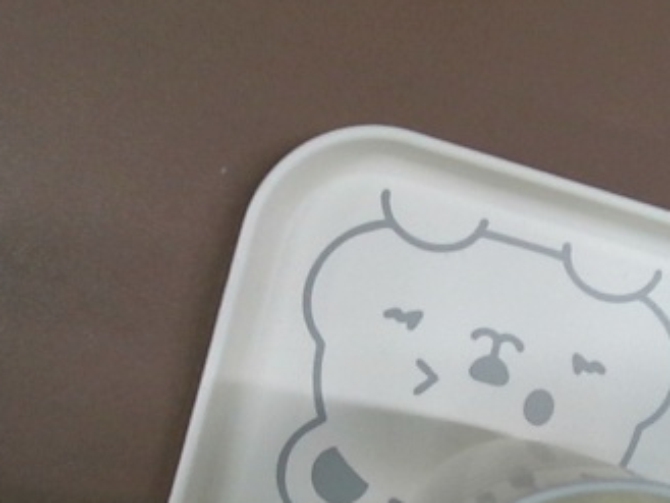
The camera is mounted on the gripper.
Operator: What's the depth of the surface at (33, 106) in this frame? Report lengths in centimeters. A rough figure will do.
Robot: Close to 21 centimeters.
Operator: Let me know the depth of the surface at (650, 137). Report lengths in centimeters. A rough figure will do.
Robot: It's about 21 centimeters away.
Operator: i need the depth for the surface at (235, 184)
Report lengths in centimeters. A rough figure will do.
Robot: Maybe 21 centimeters.
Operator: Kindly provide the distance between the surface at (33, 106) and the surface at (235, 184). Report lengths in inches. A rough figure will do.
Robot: Looks like 2 inches.
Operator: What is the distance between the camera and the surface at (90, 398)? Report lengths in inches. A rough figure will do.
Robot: The camera is 8 inches from the surface at (90, 398).
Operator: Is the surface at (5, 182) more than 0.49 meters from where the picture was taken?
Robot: No.
